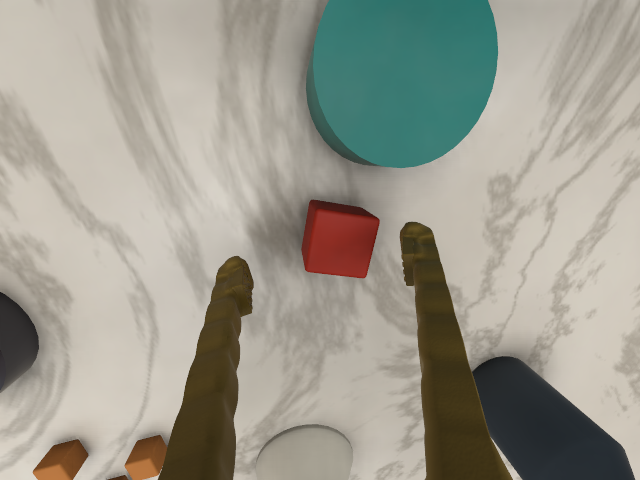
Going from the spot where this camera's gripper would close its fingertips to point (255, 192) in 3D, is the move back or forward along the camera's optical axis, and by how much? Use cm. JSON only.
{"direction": "forward", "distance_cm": 3.7}

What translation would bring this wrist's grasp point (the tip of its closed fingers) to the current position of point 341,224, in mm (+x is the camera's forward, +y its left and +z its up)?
(6, -12, 21)

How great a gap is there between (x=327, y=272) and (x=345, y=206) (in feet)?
0.18

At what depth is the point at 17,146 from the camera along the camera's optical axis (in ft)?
0.59

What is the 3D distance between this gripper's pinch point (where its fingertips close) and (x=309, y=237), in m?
0.02

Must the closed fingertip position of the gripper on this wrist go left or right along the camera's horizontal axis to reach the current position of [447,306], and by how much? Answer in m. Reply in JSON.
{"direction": "right", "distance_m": 0.040}

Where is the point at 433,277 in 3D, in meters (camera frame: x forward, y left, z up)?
(0.108, -0.046, -0.015)

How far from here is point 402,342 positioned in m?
0.27

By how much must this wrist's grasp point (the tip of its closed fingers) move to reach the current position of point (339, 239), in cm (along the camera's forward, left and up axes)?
(0.9, -1.1, 1.1)

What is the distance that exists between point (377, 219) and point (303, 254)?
6.2 centimetres

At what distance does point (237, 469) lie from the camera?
29.4 cm

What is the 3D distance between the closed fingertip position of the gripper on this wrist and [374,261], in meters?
0.08

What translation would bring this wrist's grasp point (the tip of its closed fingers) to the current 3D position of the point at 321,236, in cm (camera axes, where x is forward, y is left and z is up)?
(0.6, 0.2, 1.3)

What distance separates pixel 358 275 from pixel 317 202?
0.06 metres

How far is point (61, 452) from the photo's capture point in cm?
24.4

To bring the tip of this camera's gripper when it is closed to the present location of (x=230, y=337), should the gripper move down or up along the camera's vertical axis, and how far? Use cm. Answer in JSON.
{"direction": "down", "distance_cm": 2.7}

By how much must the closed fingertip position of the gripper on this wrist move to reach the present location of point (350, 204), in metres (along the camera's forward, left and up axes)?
(0.050, -0.023, 0.040)

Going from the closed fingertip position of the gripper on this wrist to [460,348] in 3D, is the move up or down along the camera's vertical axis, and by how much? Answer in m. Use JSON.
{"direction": "down", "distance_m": 0.019}

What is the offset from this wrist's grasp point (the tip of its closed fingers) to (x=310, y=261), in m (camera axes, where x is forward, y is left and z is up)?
(0.011, 0.009, -0.004)

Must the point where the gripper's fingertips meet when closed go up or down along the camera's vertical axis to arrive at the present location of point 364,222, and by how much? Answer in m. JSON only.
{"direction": "up", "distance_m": 0.023}
